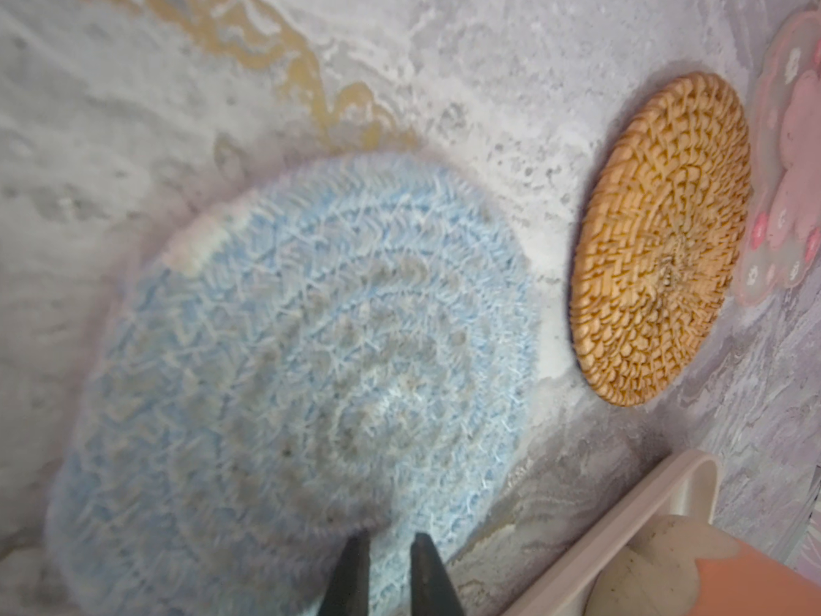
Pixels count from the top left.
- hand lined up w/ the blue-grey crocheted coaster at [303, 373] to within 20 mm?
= No.
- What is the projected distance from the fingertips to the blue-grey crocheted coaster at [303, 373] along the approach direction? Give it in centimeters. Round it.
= 1
